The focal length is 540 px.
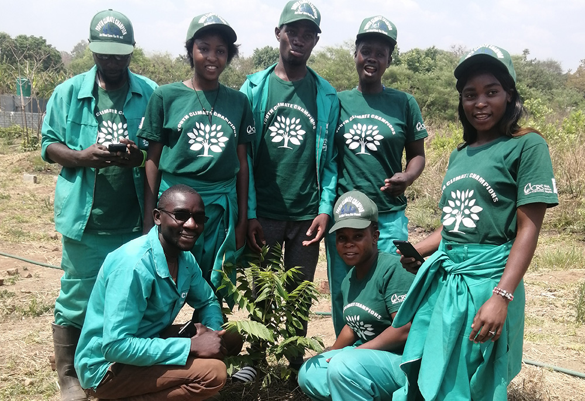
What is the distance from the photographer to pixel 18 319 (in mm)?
4539

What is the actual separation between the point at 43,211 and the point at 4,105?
1412 cm

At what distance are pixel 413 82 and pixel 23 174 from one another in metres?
14.6

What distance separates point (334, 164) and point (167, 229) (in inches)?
45.7

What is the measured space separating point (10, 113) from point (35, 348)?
16.3m

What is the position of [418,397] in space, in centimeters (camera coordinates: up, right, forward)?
(-95, 61, 262)

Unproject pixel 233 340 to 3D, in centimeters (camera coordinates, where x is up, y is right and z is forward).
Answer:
(-78, -33, 300)

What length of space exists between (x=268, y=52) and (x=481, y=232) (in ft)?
155

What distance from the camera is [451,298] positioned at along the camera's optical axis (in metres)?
2.36

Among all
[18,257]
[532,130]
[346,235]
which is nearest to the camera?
[532,130]

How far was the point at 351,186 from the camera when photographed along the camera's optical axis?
329 centimetres

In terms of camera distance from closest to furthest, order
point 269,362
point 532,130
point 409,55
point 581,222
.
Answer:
point 532,130 → point 269,362 → point 581,222 → point 409,55

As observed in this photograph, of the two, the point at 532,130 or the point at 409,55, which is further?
the point at 409,55

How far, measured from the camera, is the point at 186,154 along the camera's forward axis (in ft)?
9.78

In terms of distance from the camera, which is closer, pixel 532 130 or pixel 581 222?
pixel 532 130

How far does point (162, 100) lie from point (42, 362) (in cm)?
215

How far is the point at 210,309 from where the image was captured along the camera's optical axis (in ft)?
9.91

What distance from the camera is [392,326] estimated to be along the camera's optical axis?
8.68 feet

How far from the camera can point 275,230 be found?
10.9 ft

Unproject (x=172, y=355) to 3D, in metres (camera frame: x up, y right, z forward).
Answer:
(-0.75, -0.58, 2.64)

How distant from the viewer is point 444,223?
97.2 inches

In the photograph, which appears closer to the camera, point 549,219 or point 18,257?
point 18,257

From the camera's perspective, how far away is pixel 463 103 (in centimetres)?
244
